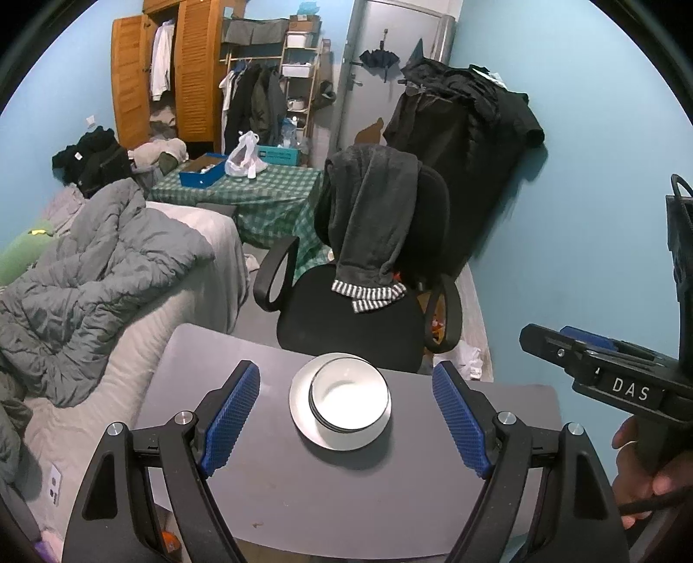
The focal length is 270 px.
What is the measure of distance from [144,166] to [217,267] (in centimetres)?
119.6

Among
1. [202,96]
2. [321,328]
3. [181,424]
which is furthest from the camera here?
[202,96]

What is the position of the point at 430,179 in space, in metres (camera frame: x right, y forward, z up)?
(0.256, 0.718, 0.336)

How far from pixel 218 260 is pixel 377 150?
0.749 meters

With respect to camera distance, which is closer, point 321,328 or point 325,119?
point 321,328

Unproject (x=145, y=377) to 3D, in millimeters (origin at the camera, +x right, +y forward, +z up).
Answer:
(-611, 614, -263)

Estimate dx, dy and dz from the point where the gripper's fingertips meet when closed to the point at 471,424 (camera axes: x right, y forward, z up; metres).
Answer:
(0.044, -0.054, -0.011)

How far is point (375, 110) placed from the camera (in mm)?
2205

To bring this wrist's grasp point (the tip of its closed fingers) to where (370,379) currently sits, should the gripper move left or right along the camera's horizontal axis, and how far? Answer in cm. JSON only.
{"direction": "right", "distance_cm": 3.6}

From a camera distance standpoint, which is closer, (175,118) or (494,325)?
(494,325)

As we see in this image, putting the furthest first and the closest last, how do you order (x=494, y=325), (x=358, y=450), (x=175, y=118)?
(x=175, y=118) > (x=494, y=325) > (x=358, y=450)

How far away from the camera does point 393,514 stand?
316 millimetres

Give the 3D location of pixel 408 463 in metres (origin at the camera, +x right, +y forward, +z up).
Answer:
(0.110, 0.380, -0.295)

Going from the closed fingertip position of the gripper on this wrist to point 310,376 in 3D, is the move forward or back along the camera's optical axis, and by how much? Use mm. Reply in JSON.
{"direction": "forward", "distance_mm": 293}

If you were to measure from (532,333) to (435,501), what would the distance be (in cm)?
40.1

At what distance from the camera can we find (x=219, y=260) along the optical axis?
1016 mm

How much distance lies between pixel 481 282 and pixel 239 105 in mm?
1944

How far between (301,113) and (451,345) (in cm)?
194.8

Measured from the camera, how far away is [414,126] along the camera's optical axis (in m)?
0.743

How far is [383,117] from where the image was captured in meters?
2.259

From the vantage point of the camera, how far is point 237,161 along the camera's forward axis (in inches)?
56.33

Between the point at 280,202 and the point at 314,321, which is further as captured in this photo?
the point at 280,202

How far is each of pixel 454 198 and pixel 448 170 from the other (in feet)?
0.410

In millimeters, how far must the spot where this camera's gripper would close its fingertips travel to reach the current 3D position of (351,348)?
636

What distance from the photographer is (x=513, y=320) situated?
77.3 centimetres

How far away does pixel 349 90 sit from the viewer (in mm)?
2051

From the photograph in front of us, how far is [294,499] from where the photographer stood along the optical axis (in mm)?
315
